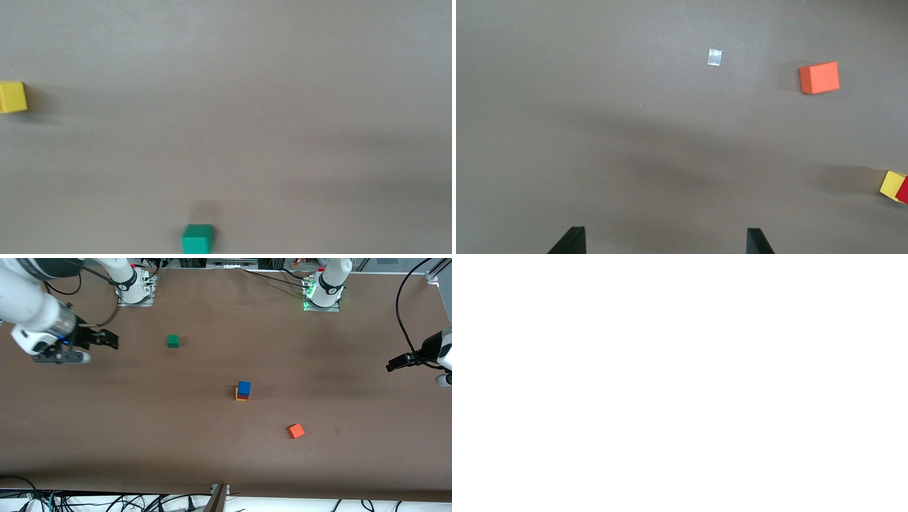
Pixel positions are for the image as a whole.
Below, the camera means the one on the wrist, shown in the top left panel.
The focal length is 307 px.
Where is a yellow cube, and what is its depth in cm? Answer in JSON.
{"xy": [12, 97], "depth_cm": 52.6}
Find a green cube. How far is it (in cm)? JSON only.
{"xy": [197, 243], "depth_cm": 57.0}
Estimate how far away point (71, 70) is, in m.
0.538
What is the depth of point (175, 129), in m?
0.560
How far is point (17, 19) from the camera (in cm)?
51.7
